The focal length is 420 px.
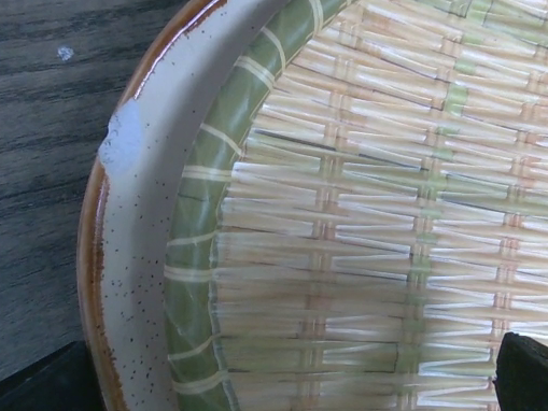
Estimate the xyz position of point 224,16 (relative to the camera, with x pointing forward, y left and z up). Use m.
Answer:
(0.096, 0.011, 0.043)

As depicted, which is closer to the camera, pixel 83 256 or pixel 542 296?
pixel 83 256

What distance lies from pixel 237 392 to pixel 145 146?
0.191ft

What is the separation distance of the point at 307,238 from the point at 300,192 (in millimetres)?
11

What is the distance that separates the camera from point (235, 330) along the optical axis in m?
0.093

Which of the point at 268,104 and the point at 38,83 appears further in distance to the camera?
the point at 38,83

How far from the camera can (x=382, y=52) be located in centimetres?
9.9

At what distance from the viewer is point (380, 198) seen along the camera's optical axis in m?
0.105

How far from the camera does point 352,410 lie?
0.332ft

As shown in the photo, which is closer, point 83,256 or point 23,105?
point 83,256

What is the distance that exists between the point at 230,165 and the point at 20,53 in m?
0.069

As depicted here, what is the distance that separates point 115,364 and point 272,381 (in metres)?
0.034

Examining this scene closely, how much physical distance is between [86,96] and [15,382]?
73 mm

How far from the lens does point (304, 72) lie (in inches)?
3.70

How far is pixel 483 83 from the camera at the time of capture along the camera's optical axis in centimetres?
10.6

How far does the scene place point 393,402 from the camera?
0.342 feet

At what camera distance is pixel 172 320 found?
0.087 metres

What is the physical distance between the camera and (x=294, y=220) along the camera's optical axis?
0.319 ft

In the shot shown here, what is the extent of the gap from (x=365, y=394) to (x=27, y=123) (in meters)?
0.111

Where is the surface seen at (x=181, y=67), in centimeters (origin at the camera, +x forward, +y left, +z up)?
(9.6, 2.1, 3.1)

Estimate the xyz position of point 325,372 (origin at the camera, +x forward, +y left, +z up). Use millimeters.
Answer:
(100, -12, -40)
